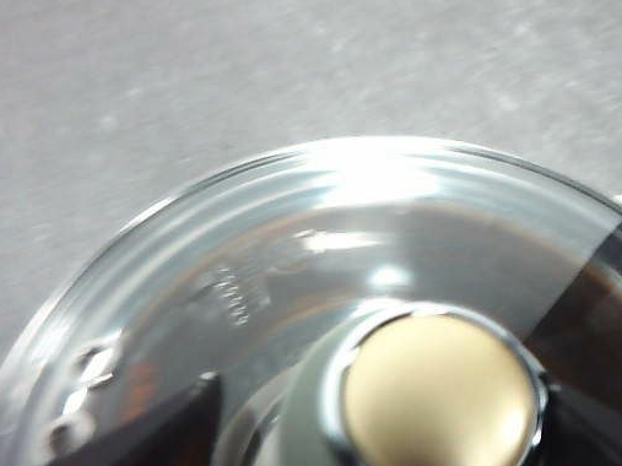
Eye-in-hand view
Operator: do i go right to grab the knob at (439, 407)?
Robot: Yes.
